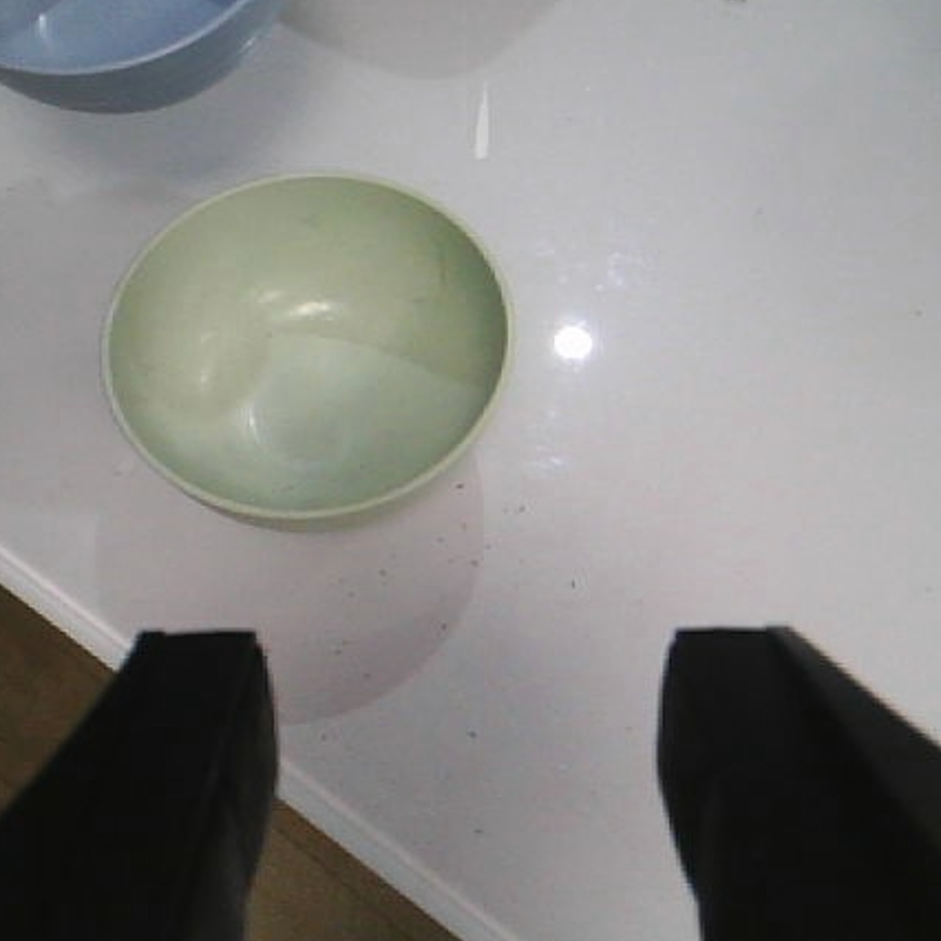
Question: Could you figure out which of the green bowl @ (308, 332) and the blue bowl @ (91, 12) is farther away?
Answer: blue bowl

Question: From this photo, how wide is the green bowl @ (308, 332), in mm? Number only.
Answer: 127

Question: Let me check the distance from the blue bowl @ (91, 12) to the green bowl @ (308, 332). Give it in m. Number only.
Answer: 0.190

